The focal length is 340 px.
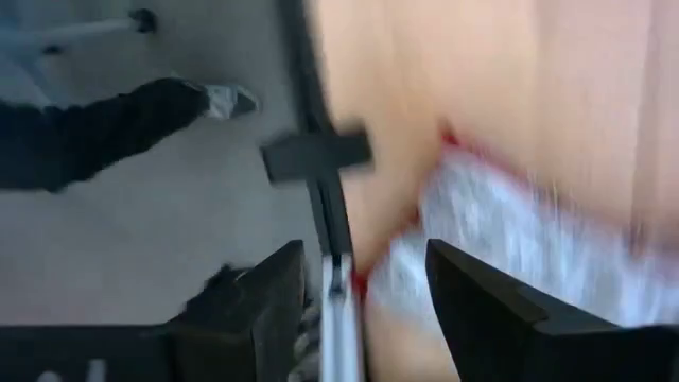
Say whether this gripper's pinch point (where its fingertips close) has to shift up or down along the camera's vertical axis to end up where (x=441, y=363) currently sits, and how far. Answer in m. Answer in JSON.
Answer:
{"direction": "down", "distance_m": 0.092}

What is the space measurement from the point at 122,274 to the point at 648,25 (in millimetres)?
1367

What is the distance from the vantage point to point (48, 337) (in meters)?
0.034

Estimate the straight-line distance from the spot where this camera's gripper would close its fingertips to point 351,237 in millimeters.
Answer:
92

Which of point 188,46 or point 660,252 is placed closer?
point 660,252

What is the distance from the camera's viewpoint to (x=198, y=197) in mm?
1019

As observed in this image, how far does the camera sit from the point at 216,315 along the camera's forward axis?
2.38 inches

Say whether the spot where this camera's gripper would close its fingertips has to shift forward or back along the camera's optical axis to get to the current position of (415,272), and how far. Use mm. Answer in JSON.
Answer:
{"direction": "forward", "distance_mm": 69}

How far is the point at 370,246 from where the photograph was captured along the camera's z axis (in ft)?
0.661

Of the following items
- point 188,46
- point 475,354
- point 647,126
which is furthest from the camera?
point 188,46

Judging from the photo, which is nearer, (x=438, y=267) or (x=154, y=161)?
(x=438, y=267)

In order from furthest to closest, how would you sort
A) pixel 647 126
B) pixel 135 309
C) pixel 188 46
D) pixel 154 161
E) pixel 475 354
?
pixel 135 309, pixel 154 161, pixel 188 46, pixel 647 126, pixel 475 354

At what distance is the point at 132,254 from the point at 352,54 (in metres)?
1.201

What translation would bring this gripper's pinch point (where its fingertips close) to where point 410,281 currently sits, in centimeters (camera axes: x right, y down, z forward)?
(2.8, 2.8, 7.2)

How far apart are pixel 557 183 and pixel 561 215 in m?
0.017

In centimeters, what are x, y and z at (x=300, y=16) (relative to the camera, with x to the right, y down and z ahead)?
(-1.8, -8.5, 16.5)

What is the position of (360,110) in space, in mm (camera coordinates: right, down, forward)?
(12, -42, 176)

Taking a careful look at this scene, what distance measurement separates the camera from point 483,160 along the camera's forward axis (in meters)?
0.173

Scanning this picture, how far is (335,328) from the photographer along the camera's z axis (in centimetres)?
19.2

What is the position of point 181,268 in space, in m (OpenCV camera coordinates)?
(-0.503, 0.246, 1.111)

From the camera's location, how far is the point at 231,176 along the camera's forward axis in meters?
0.981

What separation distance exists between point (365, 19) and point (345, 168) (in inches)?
2.87

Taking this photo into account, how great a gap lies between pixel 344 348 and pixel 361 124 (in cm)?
12.2

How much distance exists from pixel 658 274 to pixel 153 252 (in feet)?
3.964

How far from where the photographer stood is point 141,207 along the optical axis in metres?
1.057

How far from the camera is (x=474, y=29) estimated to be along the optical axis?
0.512ft

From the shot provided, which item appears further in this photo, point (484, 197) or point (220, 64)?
point (220, 64)
